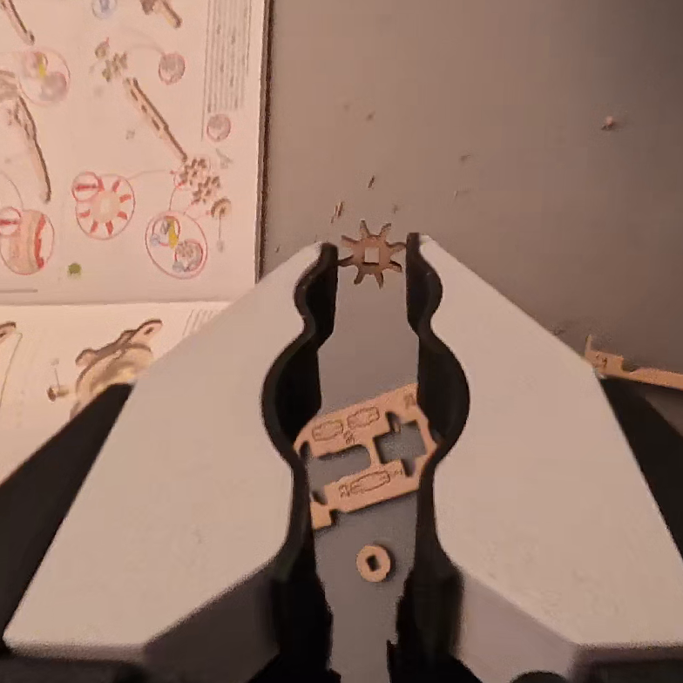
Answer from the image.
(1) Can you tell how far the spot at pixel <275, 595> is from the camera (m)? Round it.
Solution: Approx. 0.07 metres
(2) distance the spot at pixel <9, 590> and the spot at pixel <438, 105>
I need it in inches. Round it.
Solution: Approx. 7 inches
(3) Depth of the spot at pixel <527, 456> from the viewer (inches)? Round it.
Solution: Approx. 3 inches
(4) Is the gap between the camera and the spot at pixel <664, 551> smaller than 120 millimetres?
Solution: Yes
